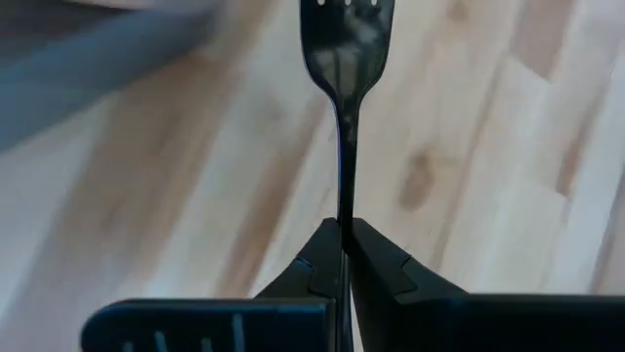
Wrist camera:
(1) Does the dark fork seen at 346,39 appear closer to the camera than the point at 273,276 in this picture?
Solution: yes
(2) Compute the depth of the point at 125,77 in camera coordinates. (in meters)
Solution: 0.135 m
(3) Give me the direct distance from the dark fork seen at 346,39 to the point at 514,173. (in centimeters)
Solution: 16.0 cm
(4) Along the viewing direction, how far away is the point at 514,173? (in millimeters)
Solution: 195 mm
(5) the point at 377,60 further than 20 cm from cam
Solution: no
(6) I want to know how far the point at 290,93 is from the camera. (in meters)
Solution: 0.156 m
